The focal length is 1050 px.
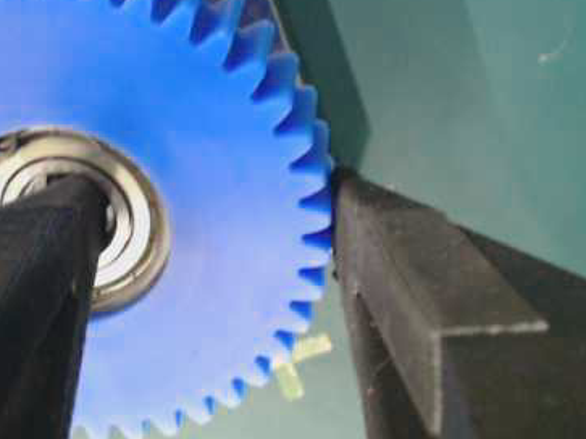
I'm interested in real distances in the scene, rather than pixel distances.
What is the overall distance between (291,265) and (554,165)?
0.377ft

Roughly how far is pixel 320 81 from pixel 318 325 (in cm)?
6.4

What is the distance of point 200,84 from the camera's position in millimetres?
145

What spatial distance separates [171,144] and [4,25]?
29 millimetres

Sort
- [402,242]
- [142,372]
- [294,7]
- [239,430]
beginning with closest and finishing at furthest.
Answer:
[402,242]
[142,372]
[294,7]
[239,430]

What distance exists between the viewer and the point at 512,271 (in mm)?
108

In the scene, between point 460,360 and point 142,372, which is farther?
point 142,372

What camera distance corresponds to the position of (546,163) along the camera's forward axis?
0.827 feet

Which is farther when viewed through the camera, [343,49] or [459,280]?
[343,49]

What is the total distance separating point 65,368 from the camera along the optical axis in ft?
0.428

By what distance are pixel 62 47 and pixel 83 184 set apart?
19 millimetres

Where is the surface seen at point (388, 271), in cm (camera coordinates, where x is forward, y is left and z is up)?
(12.0, -1.1, -0.6)

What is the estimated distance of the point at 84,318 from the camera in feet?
0.463

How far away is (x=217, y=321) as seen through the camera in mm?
163

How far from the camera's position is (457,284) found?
0.345 feet

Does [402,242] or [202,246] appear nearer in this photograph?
[402,242]

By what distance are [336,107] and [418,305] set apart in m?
0.143

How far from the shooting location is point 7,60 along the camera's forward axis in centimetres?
14.3

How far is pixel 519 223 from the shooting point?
0.258 metres

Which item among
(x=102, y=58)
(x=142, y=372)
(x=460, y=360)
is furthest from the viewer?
(x=142, y=372)

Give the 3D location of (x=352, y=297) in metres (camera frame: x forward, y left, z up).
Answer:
(0.143, -0.008, -0.011)

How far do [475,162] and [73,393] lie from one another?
141 millimetres

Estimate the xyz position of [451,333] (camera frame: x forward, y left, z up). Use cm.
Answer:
(9.7, -1.4, -1.0)
